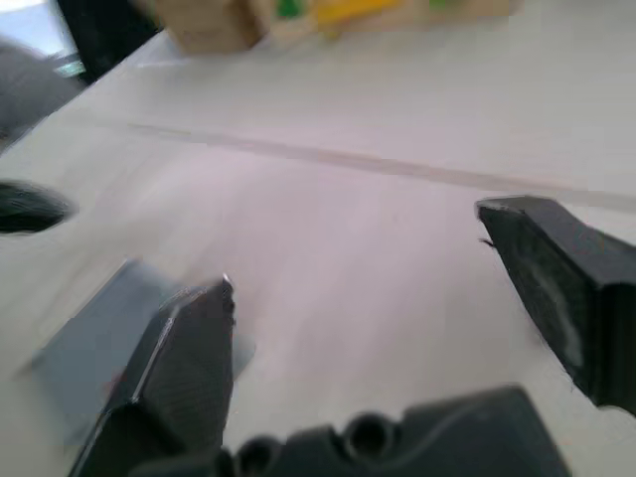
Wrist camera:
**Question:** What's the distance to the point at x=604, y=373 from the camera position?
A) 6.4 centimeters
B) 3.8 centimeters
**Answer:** A

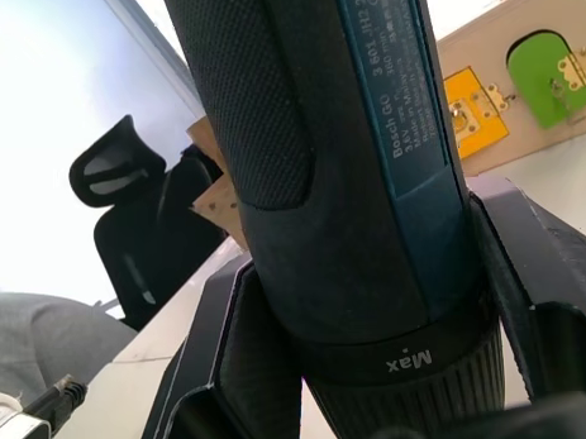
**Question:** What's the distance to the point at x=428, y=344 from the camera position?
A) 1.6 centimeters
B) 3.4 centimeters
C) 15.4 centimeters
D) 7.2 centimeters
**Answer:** D

